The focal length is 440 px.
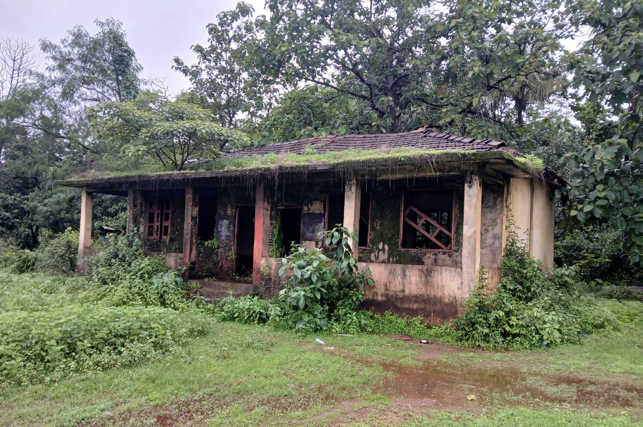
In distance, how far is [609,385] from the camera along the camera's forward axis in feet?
16.6

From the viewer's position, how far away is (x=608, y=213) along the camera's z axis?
7.87 meters

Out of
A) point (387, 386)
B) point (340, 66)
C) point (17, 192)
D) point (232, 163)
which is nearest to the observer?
point (387, 386)

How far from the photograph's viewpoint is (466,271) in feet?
24.3

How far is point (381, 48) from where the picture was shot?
50.7 ft

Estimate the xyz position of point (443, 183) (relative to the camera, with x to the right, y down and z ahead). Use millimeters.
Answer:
(2368, -588, 8594)

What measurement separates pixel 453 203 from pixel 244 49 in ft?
41.0

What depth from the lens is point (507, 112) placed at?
1636 cm

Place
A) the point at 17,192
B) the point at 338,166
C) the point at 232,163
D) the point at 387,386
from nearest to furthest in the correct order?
the point at 387,386
the point at 338,166
the point at 232,163
the point at 17,192

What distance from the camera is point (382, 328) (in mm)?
7730

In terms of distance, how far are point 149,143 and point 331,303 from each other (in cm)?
623

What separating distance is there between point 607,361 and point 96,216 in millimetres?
20576

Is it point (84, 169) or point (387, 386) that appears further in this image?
point (84, 169)

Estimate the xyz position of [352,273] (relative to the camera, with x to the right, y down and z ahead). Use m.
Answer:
(0.57, 1.08, 8.07)

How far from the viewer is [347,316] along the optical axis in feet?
25.2

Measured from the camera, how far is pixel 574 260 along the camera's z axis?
47.9ft

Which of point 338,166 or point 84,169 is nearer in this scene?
point 338,166

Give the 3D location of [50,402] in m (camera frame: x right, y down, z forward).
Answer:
(-2.59, 1.80, 4.24)

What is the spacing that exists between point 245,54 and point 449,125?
28.7ft

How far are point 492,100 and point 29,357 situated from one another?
48.7 feet

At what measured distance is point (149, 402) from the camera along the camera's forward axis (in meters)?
4.35

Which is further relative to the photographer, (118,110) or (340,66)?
(340,66)

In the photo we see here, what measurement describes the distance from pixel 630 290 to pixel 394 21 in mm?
11084
